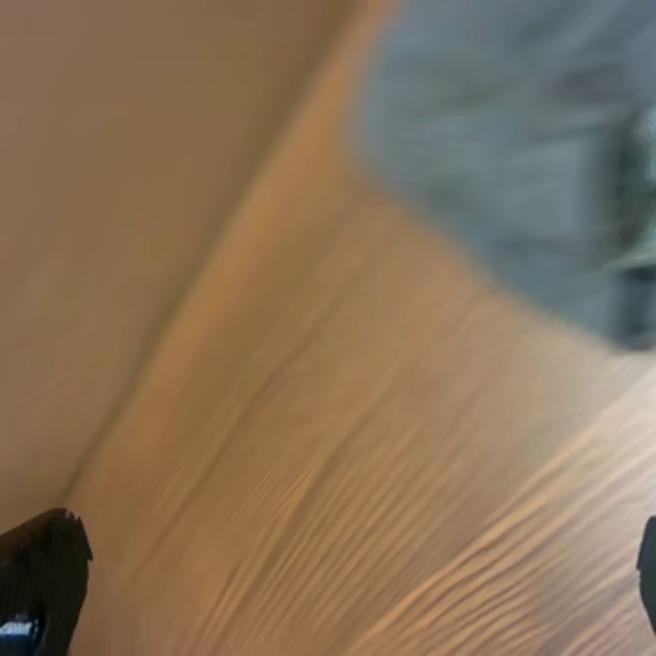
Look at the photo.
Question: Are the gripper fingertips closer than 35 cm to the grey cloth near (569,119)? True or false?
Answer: true

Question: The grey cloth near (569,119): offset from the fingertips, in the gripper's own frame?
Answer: right: 9.1 cm, up: 4.6 cm and forward: 20.7 cm

